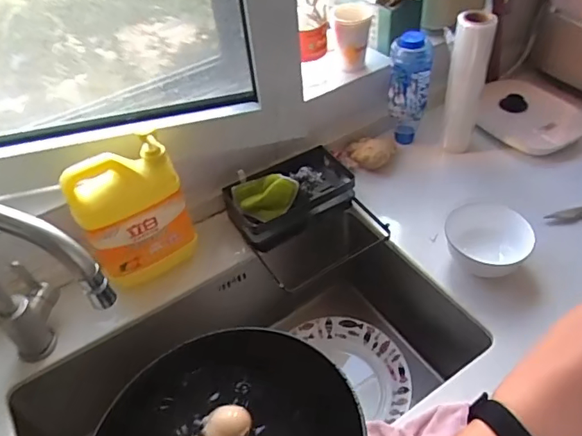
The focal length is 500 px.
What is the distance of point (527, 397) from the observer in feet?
1.27

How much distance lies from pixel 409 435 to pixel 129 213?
459 millimetres

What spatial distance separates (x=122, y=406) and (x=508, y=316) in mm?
519

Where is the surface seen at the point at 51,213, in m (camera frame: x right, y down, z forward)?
(-0.344, -0.006, 0.734)

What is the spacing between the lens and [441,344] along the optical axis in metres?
0.85

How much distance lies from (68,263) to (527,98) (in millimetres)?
935

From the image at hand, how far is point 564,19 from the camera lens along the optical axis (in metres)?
1.03

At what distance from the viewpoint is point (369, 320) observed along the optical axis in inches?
35.94

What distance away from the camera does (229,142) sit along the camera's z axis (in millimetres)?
776

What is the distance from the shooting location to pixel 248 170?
87.7 centimetres

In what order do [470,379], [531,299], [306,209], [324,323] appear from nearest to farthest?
1. [470,379]
2. [531,299]
3. [306,209]
4. [324,323]

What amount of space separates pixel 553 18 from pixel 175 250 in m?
0.90

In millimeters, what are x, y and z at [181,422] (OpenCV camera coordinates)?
(-125, 234, 578)

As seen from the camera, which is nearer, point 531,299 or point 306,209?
point 531,299

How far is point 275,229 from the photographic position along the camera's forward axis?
80.5 centimetres

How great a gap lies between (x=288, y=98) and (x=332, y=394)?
50.7 cm

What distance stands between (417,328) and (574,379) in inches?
19.27

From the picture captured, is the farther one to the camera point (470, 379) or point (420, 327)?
point (420, 327)

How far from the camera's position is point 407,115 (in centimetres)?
94.4

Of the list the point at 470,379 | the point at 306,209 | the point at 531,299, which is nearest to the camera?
the point at 470,379

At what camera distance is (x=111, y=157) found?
66.6 cm

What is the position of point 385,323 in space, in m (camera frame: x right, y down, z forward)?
(0.168, 0.187, 0.888)

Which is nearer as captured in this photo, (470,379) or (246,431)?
(246,431)
